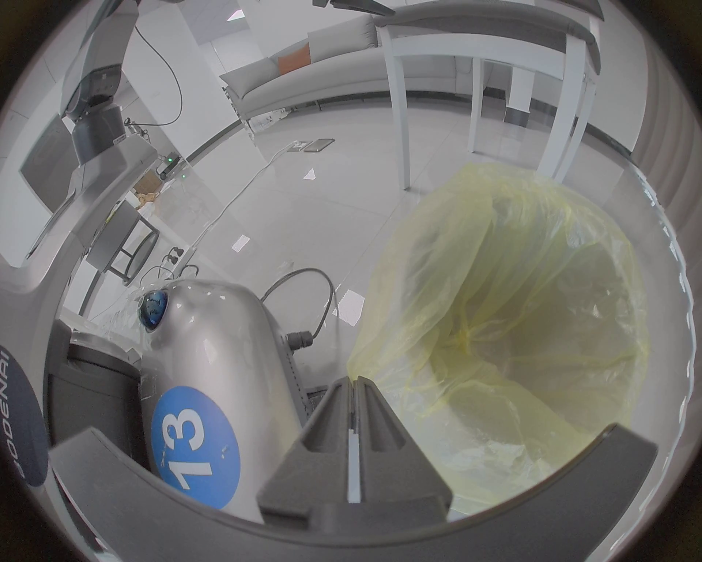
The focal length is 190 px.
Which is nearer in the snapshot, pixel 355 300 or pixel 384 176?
pixel 355 300

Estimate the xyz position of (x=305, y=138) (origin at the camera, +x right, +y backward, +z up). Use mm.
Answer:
(-273, -959, 865)

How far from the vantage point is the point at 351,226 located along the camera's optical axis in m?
0.499

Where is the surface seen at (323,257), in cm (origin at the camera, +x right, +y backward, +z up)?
(-6.8, -46.8, 6.0)

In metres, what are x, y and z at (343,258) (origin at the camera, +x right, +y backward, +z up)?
(-0.016, -0.451, 0.055)

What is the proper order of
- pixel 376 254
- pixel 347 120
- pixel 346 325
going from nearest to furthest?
pixel 346 325 < pixel 376 254 < pixel 347 120

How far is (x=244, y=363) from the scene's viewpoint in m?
0.131

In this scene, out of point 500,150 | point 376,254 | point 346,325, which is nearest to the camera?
point 346,325

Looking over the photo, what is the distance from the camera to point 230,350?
0.133m

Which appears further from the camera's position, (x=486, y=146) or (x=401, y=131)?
(x=486, y=146)

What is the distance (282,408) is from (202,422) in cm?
6.4

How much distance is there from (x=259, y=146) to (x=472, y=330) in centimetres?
161.9

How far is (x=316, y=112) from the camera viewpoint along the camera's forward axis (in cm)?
129.0

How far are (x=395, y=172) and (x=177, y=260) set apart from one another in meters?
0.890

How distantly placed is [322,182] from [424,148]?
42.8cm

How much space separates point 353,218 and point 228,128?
128.98 inches

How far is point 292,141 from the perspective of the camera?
98.1 cm

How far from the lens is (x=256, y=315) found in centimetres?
16.8

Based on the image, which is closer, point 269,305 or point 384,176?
point 269,305

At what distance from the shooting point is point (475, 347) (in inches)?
10.74

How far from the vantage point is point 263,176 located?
80.4cm

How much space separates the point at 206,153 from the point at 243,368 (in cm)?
295.8

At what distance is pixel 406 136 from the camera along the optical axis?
389 mm
